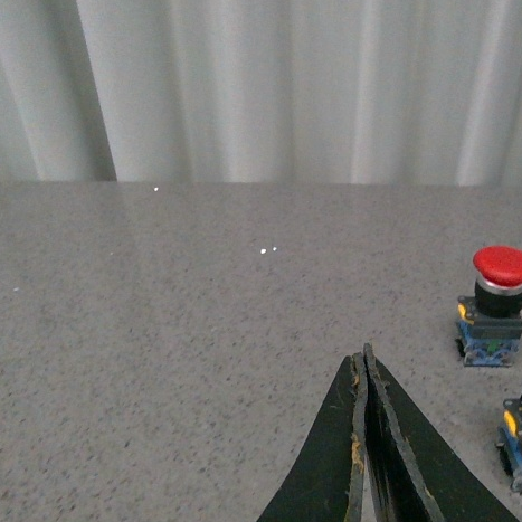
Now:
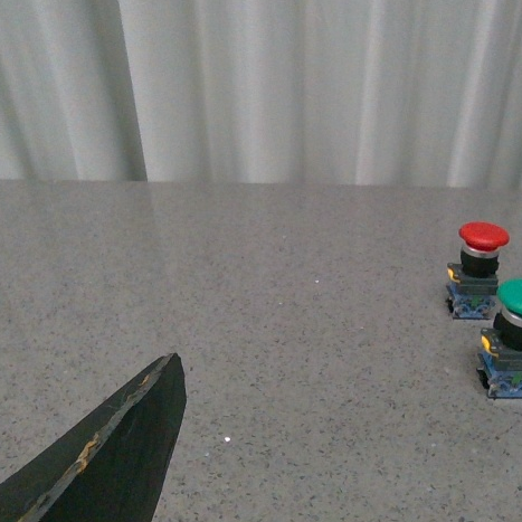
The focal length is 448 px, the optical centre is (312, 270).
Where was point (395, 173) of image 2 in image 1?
[396, 171]
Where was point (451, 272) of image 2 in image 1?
[462, 309]
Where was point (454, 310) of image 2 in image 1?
[466, 355]
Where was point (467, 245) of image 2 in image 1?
[484, 278]
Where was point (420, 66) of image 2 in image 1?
[425, 46]
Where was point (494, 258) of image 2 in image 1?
[518, 295]
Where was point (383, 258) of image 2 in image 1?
[380, 280]
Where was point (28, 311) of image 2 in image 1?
out of view
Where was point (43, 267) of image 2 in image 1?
out of view
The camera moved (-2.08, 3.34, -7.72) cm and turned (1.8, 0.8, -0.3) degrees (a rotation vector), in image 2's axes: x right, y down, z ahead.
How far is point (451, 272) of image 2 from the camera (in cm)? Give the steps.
Same point in image 1: (462, 309)
Lens distortion: small
Corrected for the turn = (462, 309) rotated by (-1.8, -0.8, 0.3) degrees = (455, 324)
Shift in y = 324 - 272 = 52 px
Pixels from centre = 324 - 270 = 54 px
Depth = (focal length * move down - pixels from centre * move ahead) / shift = (448 * 3.34 - 54 * (-7.72)) / 52 = (1496.32 - (-416.88)) / 52 = 1913.2 / 52 = 36.8 cm
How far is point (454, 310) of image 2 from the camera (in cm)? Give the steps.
Same point in image 1: (466, 355)
Lens distortion: small
Corrected for the turn = (466, 355) rotated by (-1.8, -0.8, 0.3) degrees = (460, 370)
Shift in y = 370 - 310 = 60 px
Pixels from centre = 370 - 270 = 100 px
Depth = (focal length * move down - pixels from centre * move ahead) / shift = (448 * 3.34 - 100 * (-7.72)) / 60 = (1496.32 - (-772)) / 60 = 2268.32 / 60 = 37.8 cm
